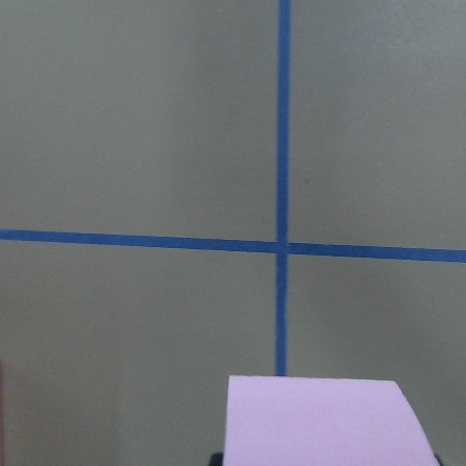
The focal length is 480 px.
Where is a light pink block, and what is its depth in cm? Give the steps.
Position in the image: (362, 428)
Edges: (227, 420), (417, 420)
Span in the image = 417 - 227 = 190 px
Actual span: about 5.9 cm
Depth = focal length * actual span / span in the image = 480 * 5.9 / 190 = 14.9 cm
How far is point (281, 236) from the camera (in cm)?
42.8
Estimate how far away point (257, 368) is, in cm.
44.1
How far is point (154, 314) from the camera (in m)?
0.46
